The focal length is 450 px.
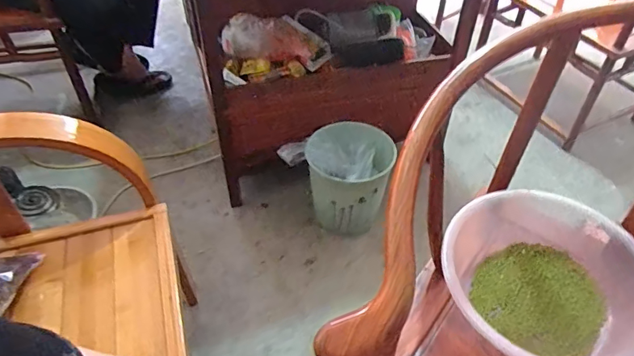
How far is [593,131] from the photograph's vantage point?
1542 millimetres

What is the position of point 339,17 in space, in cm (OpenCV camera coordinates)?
(6.5, -45.0, 126.6)

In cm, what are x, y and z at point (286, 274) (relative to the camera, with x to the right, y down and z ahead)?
(-7.6, 24.6, 117.3)

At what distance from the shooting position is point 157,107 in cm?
169.4

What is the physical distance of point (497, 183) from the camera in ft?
2.486

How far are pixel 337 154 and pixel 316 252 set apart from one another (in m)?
0.265

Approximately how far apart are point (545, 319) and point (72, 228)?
0.795m

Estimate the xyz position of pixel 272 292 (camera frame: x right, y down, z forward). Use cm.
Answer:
(-10.9, 28.6, 114.4)

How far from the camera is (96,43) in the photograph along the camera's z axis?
1681mm

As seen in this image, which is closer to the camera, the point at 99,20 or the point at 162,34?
the point at 99,20

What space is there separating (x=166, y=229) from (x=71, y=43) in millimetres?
1155

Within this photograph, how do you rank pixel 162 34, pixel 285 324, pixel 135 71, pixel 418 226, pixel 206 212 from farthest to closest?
pixel 162 34, pixel 135 71, pixel 206 212, pixel 285 324, pixel 418 226

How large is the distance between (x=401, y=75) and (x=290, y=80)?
0.975 ft

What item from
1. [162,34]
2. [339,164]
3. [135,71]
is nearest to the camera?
[339,164]

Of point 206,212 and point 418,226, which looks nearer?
point 418,226

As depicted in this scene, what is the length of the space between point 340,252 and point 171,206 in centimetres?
51.7

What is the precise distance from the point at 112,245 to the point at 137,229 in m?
0.048

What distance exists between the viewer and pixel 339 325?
1.448 feet

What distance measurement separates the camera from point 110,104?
1.660 m

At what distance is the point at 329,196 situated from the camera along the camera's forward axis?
1.144 m

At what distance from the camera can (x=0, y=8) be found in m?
1.381

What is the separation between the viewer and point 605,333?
0.624 meters
